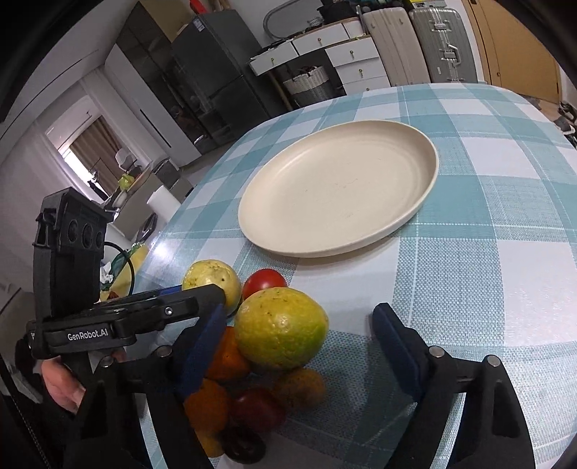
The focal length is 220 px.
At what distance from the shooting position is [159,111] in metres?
2.142

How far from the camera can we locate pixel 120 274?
1.529 ft

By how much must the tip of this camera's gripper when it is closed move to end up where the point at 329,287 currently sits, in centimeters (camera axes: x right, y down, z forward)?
(2.2, -0.8, 3.7)

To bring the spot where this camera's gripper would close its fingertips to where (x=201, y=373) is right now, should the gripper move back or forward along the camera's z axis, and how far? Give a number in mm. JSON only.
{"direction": "back", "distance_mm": 49}

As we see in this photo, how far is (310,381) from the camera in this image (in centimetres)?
10.9

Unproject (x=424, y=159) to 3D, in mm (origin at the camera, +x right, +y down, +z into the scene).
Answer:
(118, -85, 171)

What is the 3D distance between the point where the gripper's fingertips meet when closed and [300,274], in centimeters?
5.9

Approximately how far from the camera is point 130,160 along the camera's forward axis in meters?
2.788

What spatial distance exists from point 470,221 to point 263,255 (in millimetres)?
195

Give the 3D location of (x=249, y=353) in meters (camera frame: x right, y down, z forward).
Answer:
(-0.028, 0.059, 0.115)

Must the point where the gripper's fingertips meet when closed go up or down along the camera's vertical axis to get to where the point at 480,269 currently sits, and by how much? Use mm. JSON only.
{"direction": "up", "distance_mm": 23}

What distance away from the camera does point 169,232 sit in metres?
0.391

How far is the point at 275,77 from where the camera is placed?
5.039ft

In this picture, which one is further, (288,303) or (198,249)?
(198,249)

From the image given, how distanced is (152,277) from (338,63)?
5.740 feet

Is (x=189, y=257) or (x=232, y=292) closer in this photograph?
(x=232, y=292)

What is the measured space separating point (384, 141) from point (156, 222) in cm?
90.4

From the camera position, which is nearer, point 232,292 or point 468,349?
point 468,349

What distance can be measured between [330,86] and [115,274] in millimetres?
1914

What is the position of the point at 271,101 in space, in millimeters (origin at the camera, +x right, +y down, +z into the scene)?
(-250, -1365, 1706)

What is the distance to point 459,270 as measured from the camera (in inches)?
4.88

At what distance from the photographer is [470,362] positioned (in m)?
0.062

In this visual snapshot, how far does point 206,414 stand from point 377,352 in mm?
113

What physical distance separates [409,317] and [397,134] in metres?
0.196

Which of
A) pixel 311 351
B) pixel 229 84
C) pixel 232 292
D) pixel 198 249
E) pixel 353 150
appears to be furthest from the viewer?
pixel 229 84

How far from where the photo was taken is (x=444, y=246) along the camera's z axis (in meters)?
0.138

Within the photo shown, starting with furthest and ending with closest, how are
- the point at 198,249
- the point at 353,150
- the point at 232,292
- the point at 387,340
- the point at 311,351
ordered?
the point at 198,249
the point at 353,150
the point at 232,292
the point at 311,351
the point at 387,340
